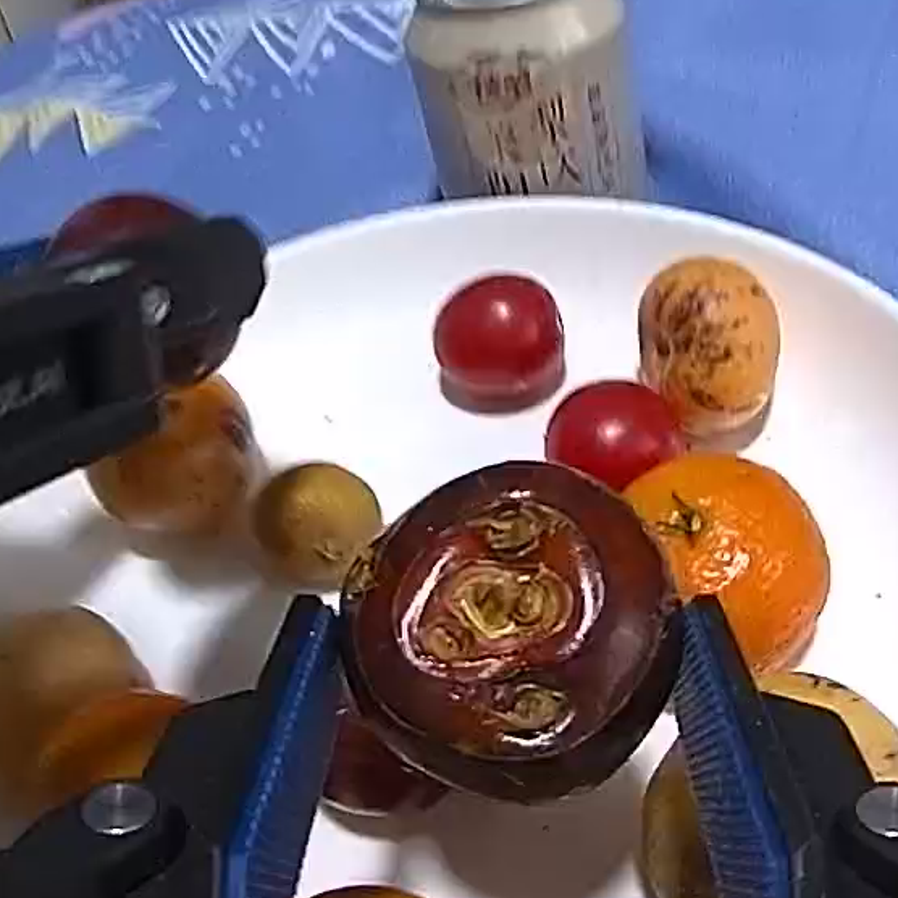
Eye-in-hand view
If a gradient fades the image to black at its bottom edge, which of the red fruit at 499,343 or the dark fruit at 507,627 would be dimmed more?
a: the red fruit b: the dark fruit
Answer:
b
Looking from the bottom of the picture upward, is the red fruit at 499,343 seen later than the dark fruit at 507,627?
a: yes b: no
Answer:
a
